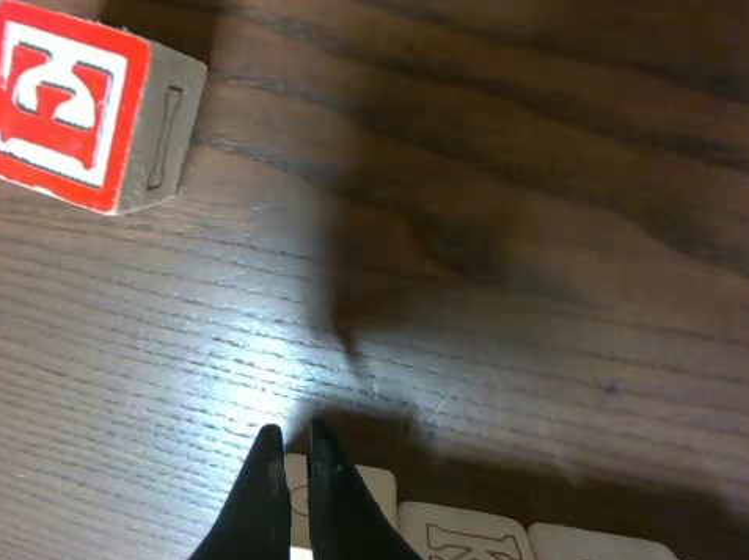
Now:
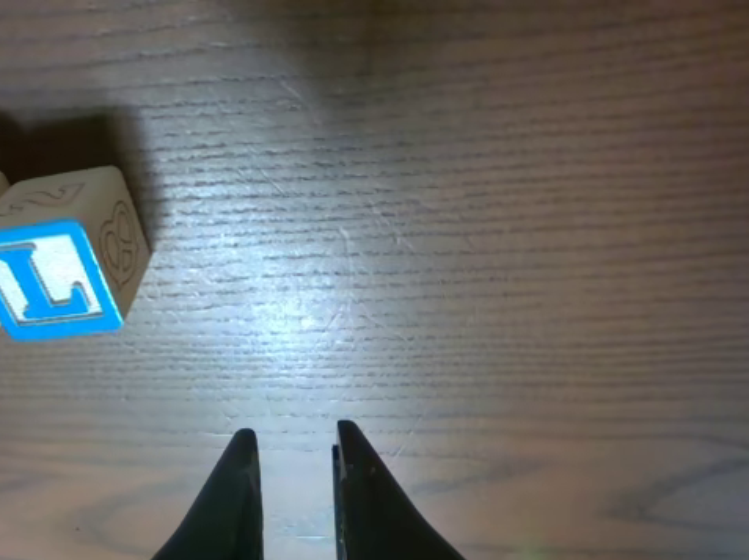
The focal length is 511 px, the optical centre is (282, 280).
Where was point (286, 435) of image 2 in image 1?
out of view
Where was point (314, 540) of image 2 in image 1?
out of view
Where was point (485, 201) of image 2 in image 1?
out of view
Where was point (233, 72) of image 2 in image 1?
out of view
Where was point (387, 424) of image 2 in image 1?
out of view
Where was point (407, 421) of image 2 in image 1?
out of view
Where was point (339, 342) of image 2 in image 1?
out of view
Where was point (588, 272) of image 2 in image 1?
out of view
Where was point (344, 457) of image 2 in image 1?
on the gripper
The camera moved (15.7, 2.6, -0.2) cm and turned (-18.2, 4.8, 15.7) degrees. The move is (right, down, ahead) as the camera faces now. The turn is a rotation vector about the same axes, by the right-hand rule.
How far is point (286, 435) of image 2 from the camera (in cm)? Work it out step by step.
Same point in image 1: out of view, so can't triangulate
Estimated depth ≈ 19.0 cm
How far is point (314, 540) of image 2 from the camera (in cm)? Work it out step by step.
Same point in image 1: out of view, so can't triangulate
Estimated depth ≈ 23.0 cm
